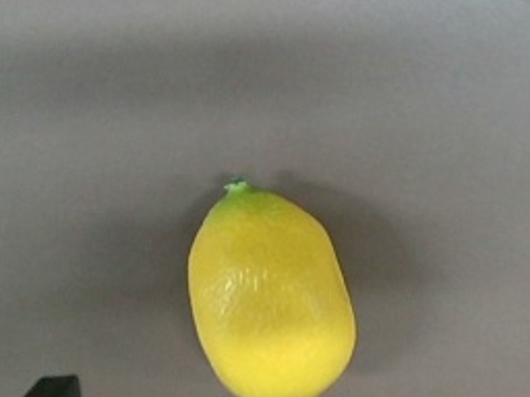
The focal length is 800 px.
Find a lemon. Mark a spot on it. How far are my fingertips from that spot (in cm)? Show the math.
Where the fingertips would meet: pixel (320, 383), depth ≈ 16.4 cm
Lemon: pixel (272, 294), depth ≈ 29.7 cm
Forward = object depth - fingertip depth = 29.7 - 16.4 = 13.3 cm
Right of the fingertips ≈ -2.7 cm
Down from the fingertips ≈ 1.5 cm
Distance = √(forward² + right² + down²) = √(13.3² + (-2.7)² + 1.5²) = 13.7 cm
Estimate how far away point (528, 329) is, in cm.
35.5
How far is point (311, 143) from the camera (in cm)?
34.3
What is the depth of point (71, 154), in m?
0.344
